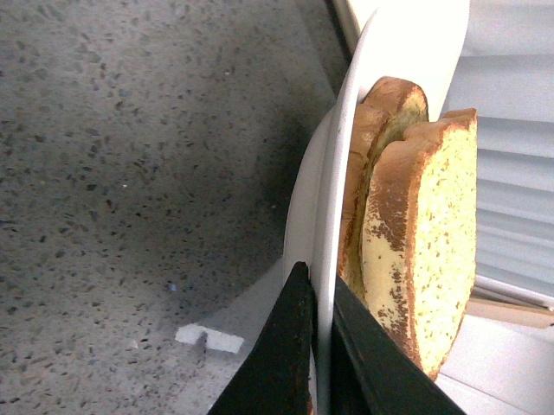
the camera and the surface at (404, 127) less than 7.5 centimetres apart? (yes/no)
no
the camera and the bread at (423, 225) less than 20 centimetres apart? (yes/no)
yes
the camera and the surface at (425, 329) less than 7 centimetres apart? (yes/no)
no
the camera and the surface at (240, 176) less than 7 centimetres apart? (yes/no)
no
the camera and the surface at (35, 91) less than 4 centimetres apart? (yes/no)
no
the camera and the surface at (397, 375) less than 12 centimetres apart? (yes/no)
yes
